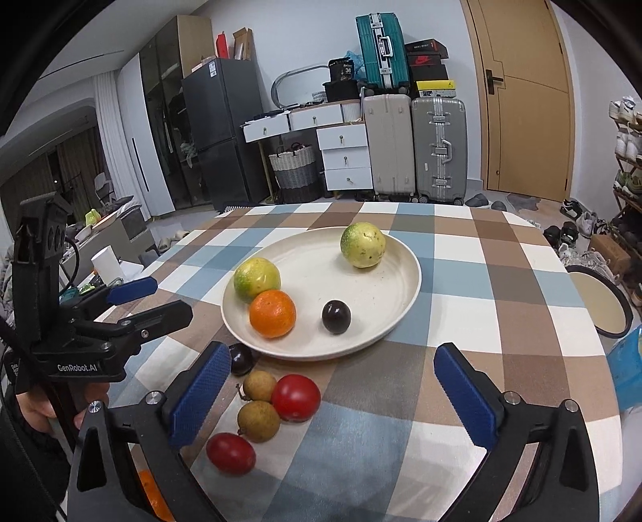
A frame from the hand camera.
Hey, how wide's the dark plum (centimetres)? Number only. 2.4
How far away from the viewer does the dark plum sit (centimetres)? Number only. 19.4
